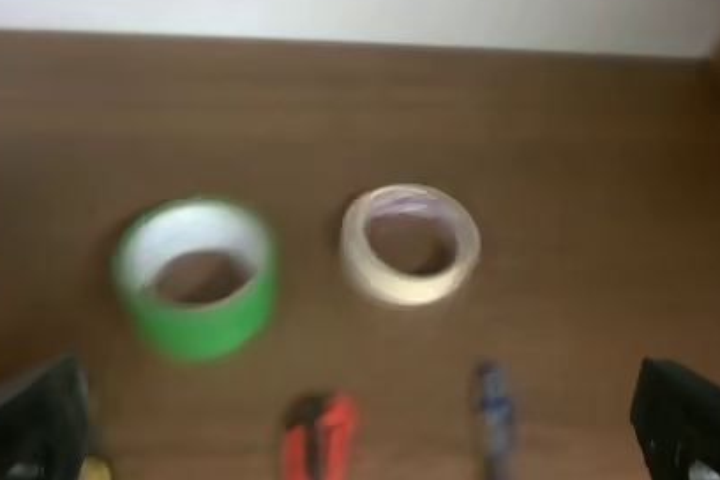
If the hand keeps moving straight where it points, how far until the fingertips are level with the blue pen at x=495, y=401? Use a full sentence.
Projected onto the approach axis, the distance from the fingertips to the blue pen at x=495, y=401 comes to 19.6 centimeters.
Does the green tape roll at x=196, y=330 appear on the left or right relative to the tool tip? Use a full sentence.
Relative to my fingers, the green tape roll at x=196, y=330 is on my left.
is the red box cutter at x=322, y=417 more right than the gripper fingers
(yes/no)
No.
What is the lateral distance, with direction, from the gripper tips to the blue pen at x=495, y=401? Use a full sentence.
To be in line with the blue pen at x=495, y=401, the fingertips should slide 8.0 centimeters right.
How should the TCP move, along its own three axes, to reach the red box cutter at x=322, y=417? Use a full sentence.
In the end effector's own frame, reaching the red box cutter at x=322, y=417 takes a move of 2.6 centimeters left, 19.2 centimeters down and 17.1 centimeters forward.
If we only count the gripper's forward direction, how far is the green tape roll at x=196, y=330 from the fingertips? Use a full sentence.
The approach depth from the fingertips to the green tape roll at x=196, y=330 is about 19.0 centimeters.
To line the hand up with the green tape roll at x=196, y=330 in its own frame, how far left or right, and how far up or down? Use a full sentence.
The sideways and vertical offset from the gripper's axis to the green tape roll at x=196, y=330 is 9.8 centimeters left and 14.6 centimeters down.
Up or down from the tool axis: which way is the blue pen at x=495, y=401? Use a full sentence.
In gripper coordinates, the vertical direction toward the blue pen at x=495, y=401 is down.
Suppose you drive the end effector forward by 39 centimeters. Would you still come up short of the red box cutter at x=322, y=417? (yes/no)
No.
